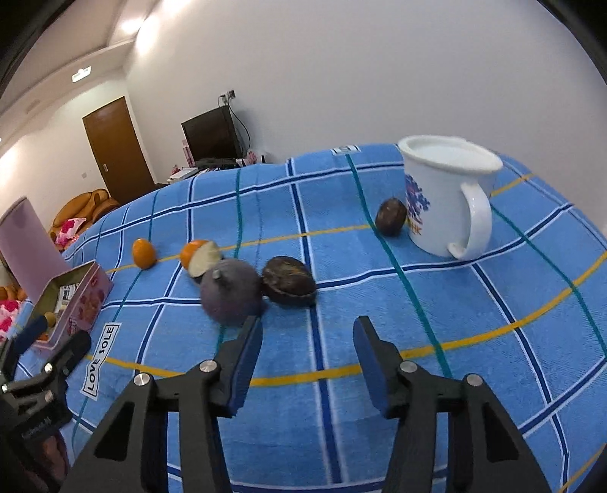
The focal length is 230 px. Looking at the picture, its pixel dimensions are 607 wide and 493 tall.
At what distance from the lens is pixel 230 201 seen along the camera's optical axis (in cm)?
29.3

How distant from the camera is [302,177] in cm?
28.0

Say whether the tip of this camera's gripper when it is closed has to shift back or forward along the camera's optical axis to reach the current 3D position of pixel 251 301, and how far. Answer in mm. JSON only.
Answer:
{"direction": "forward", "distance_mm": 35}

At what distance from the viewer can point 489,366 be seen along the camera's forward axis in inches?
4.24

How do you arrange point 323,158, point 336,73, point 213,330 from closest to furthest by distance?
point 213,330 → point 323,158 → point 336,73

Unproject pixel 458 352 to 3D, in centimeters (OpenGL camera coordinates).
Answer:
(10.1, -6.0, -12.2)

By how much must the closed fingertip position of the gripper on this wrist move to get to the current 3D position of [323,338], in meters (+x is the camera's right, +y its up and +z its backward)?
(0.011, -0.018, -0.029)

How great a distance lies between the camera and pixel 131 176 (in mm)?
3148

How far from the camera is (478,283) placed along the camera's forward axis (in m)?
0.16

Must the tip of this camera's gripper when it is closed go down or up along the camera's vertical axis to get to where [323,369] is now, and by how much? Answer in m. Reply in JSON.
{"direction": "down", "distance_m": 0.034}

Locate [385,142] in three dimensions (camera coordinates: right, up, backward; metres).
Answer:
(0.409, 0.614, -1.044)

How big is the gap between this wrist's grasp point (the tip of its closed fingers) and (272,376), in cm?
4.9

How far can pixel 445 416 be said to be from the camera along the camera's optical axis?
9.5 centimetres

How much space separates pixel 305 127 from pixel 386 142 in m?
0.52

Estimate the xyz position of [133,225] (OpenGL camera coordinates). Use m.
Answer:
(-0.290, 0.061, -0.311)

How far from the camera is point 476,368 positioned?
0.11 m

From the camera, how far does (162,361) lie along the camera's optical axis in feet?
0.51

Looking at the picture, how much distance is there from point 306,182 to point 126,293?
10.85 inches

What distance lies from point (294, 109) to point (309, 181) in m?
1.26

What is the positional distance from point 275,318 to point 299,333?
0.082ft

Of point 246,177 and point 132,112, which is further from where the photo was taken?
point 132,112

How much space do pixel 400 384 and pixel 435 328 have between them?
0.323ft

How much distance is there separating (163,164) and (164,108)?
1.12 m

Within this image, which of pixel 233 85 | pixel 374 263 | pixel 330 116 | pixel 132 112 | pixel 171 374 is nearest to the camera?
pixel 171 374

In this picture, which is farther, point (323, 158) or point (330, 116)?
point (330, 116)

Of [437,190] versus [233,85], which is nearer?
[437,190]

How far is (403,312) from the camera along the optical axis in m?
0.16
